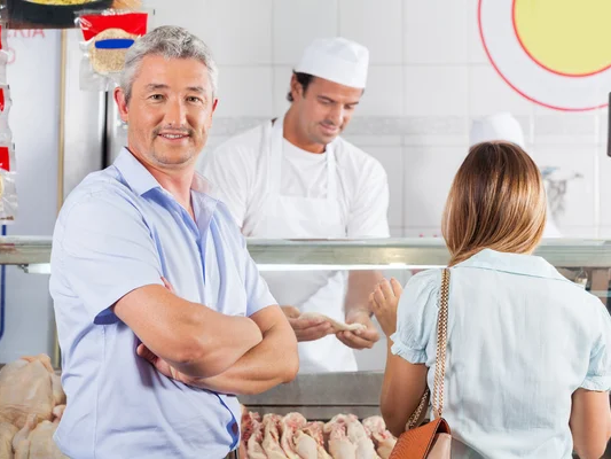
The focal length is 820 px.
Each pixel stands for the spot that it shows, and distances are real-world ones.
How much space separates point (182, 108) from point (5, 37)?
1462mm

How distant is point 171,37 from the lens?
1799 millimetres

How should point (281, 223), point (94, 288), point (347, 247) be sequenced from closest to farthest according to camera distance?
point (94, 288) < point (347, 247) < point (281, 223)

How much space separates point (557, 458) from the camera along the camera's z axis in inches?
67.7

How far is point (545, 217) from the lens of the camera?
69.0 inches

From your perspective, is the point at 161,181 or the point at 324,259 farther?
the point at 324,259

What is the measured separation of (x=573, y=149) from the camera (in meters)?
4.20

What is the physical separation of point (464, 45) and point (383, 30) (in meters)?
0.42

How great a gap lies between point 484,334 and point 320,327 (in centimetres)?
78

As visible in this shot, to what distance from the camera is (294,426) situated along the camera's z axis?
7.86 feet

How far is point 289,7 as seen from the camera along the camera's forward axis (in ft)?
13.6

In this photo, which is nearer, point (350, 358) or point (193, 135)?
point (193, 135)

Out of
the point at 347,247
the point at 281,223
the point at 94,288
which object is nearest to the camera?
the point at 94,288

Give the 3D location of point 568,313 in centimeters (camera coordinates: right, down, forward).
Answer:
(54, 17, 169)

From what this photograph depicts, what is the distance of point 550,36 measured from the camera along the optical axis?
13.9ft

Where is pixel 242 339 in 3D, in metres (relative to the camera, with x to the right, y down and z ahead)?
(-0.13, 0.23, 1.69)

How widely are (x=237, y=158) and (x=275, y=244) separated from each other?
4.82 ft

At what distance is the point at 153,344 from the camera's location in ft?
5.17

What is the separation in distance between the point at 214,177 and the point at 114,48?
96 cm

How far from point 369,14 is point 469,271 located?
8.98 feet

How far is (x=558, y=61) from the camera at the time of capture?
4234 mm

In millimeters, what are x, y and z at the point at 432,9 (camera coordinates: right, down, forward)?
(644, -1111, 4162)

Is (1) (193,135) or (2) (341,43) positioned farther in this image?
(2) (341,43)
